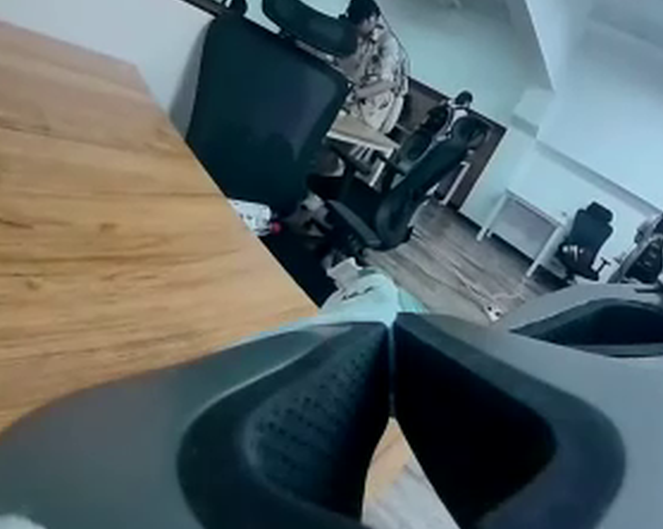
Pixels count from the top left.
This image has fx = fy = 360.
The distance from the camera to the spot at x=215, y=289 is 0.40 m.
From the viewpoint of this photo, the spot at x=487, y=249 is 3.85 m away.
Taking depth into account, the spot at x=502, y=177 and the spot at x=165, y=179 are 4.13 m apart.
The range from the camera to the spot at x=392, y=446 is 0.34 m.
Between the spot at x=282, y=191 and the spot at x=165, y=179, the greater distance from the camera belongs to the spot at x=282, y=191.
